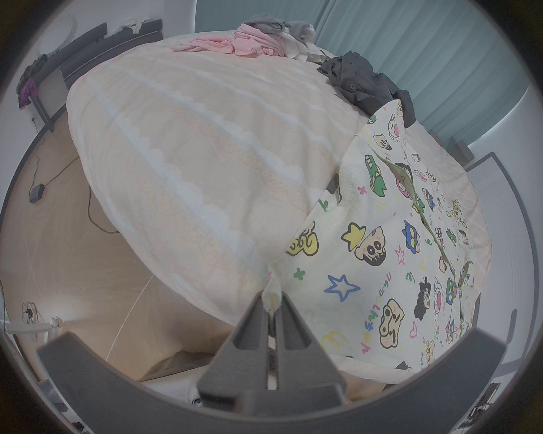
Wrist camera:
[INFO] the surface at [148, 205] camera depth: 0.100 meters
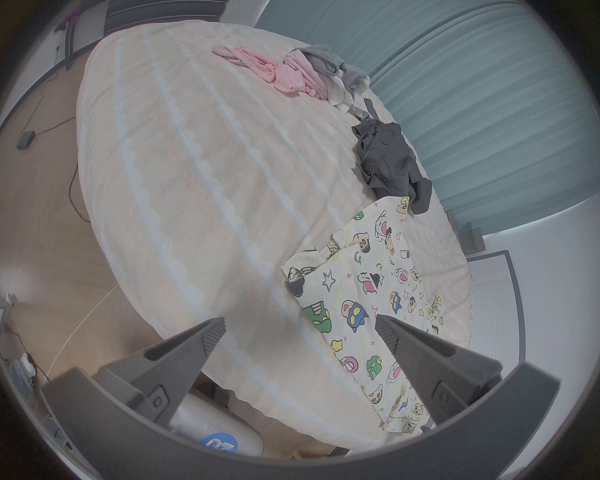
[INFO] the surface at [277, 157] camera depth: 0.230 meters
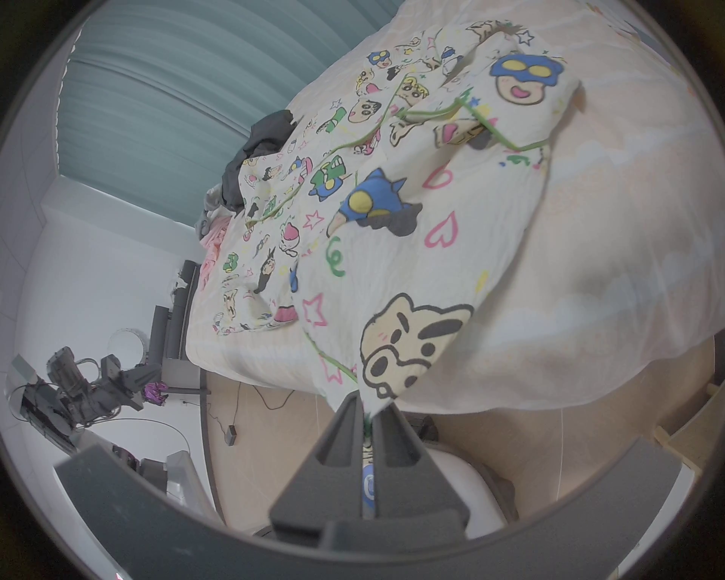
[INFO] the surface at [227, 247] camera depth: 0.525 meters
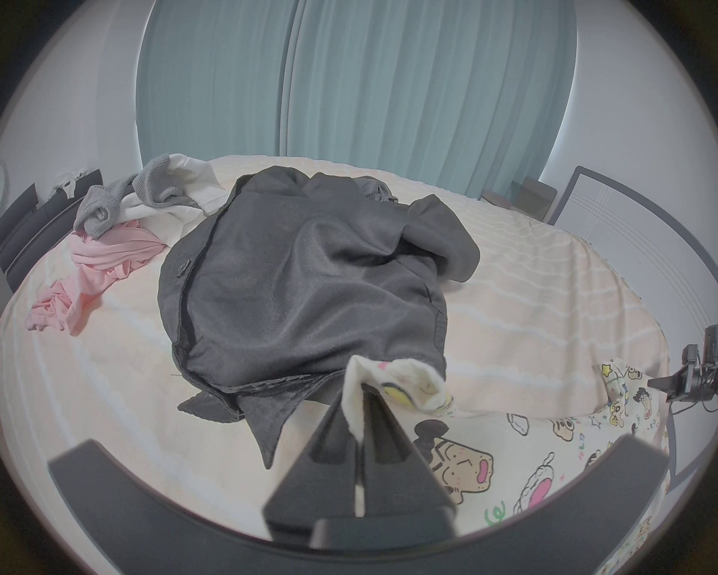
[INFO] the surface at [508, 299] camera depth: 0.256 meters
